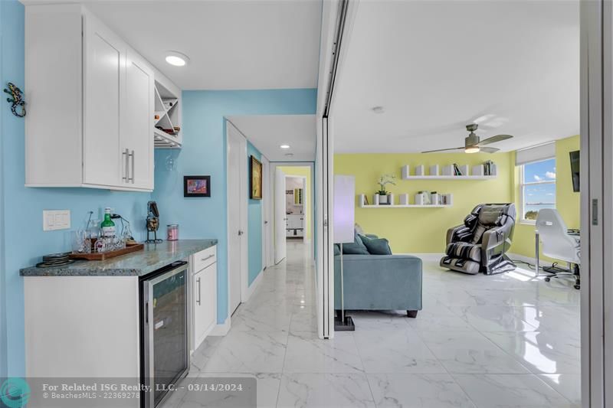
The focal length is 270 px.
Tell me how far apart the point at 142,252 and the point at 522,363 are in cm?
296

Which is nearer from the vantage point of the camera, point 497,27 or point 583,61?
point 583,61

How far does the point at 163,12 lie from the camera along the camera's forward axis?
5.32 ft

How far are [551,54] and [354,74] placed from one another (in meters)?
1.51

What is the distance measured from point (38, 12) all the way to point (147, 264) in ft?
5.08

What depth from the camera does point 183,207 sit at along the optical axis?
102 inches

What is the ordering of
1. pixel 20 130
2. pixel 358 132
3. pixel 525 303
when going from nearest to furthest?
pixel 20 130 < pixel 525 303 < pixel 358 132

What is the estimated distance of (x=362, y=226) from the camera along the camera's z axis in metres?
6.15

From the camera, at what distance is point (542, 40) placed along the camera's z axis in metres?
1.96

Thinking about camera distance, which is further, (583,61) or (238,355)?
(238,355)

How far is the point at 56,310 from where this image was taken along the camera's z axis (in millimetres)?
1477

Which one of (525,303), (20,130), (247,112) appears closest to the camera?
(20,130)

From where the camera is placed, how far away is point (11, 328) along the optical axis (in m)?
1.44

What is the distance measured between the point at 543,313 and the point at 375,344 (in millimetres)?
2116

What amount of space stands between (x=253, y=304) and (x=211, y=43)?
9.08 feet

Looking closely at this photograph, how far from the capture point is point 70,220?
1.77 metres

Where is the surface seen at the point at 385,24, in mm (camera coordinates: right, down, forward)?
(516, -1182, 1791)

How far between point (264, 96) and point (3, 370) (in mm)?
2539

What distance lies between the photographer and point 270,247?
530cm

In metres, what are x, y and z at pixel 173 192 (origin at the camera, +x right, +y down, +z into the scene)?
(-1.27, -0.11, 2.61)

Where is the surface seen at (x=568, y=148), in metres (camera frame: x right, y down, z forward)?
(4.40, -0.93, 4.59)

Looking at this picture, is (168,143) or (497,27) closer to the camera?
(497,27)

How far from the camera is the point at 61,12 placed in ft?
5.05
